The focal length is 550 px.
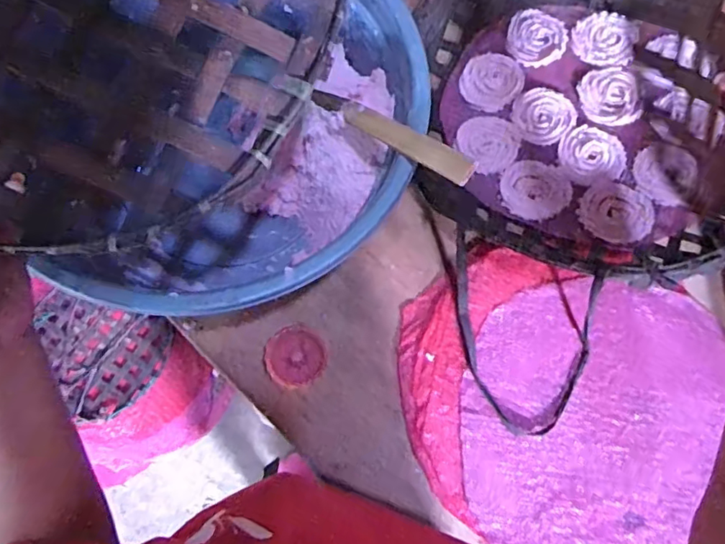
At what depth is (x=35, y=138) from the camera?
0.345 m

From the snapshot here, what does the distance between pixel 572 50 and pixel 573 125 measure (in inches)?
4.31

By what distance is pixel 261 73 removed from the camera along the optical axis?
37.1 centimetres

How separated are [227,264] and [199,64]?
29.8cm

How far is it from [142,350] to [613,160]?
105.8cm

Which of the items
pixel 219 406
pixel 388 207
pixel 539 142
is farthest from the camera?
pixel 219 406

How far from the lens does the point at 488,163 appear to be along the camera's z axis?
26.01 inches

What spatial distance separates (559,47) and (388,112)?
0.299 m

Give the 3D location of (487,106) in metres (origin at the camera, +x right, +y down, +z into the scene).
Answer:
(0.154, -0.205, 0.684)

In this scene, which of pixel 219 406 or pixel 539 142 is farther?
pixel 219 406

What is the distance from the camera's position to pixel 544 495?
559 mm

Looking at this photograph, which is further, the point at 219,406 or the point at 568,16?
the point at 219,406

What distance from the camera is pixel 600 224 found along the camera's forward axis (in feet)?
2.072

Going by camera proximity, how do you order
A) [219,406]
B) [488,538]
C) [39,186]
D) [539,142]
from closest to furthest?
[39,186]
[488,538]
[539,142]
[219,406]

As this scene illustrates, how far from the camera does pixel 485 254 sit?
635 mm

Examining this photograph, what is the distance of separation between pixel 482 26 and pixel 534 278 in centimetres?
33.5

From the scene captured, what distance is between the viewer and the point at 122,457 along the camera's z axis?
3.932 feet

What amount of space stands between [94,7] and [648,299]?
23.49 inches

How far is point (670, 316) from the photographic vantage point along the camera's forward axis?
62.1cm

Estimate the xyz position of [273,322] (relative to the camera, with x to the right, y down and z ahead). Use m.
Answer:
(-0.097, 0.055, 0.606)

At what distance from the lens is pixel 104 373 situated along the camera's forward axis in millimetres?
1249

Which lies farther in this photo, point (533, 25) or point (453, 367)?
point (533, 25)

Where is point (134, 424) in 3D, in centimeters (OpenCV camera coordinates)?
(-50.0, 33.6, 121.8)
